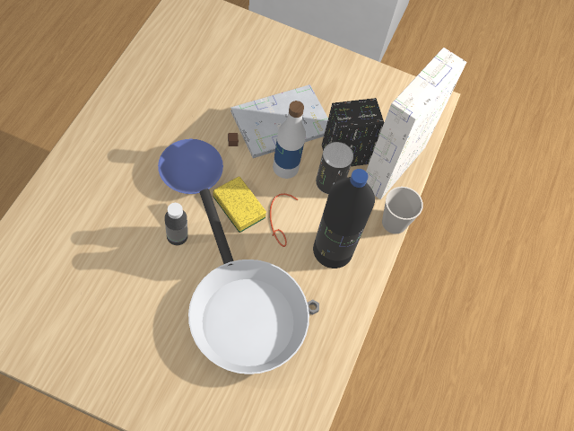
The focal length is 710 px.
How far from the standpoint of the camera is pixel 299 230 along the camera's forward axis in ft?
5.111

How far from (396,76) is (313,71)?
212mm

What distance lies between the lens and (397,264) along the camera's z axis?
2.522m

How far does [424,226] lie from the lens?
2605 millimetres

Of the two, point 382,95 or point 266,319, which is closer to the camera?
point 266,319

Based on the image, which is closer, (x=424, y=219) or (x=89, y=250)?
(x=89, y=250)

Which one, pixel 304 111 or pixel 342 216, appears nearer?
pixel 342 216

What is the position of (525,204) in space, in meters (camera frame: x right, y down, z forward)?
(0.905, -0.043, 2.694)

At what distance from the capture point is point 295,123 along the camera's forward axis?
4.768 feet

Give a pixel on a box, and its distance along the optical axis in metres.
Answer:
[413, 120], 1.349 metres

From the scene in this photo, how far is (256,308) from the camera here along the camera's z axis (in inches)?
57.43

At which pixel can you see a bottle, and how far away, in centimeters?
[290, 143], 149.3 centimeters

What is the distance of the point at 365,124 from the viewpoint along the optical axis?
59.32 inches

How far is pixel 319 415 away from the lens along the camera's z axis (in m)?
1.373

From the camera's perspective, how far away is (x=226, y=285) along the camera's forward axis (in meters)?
1.476

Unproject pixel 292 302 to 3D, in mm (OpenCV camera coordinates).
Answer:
(12, 178, 1461)

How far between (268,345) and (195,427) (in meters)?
0.213

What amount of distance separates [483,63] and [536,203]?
683 mm

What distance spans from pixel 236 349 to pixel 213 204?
306 millimetres
